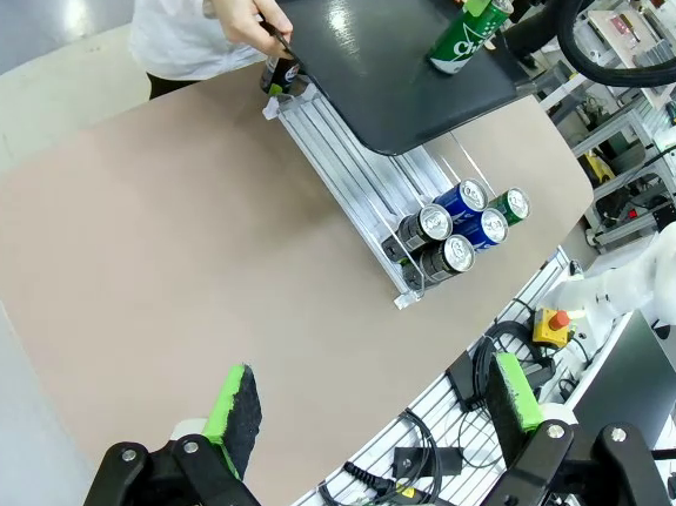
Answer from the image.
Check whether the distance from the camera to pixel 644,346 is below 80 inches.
Yes
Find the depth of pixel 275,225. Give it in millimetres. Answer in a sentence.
Pixel 275,225 appears at a camera distance of 602 millimetres.
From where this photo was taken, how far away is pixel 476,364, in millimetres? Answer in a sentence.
Measured from the camera, pixel 476,364 is 826 millimetres away.
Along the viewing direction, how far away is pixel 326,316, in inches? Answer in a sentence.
The distance from the camera to pixel 326,316 is 23.3 inches.
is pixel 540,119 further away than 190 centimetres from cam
No
